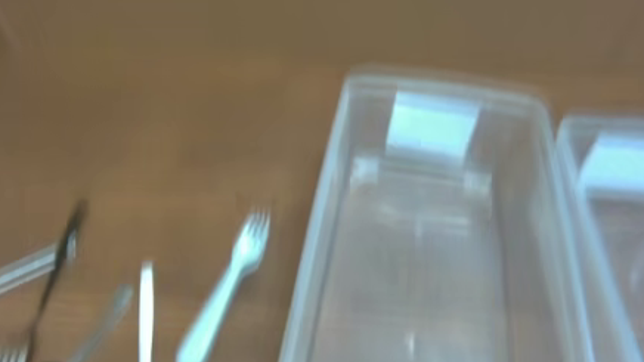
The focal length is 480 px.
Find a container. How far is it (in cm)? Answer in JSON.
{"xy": [436, 322], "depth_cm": 40.7}
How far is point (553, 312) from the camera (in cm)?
41.3
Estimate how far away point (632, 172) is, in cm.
45.5
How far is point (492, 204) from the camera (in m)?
0.489
